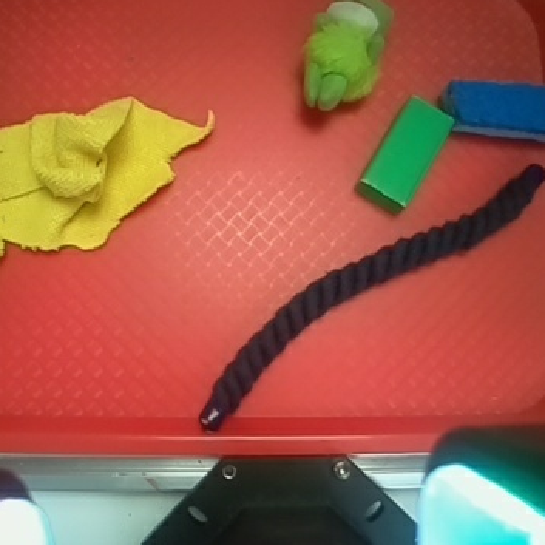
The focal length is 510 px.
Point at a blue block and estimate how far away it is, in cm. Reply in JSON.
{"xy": [510, 108], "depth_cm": 27.5}
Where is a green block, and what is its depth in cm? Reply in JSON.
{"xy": [406, 155], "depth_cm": 27.5}
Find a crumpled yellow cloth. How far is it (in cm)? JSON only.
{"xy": [44, 178], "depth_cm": 25.5}
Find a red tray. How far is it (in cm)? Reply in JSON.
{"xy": [113, 340], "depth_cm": 27.9}
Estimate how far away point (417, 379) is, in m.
0.283
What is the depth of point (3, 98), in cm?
28.5
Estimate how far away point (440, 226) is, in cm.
28.8
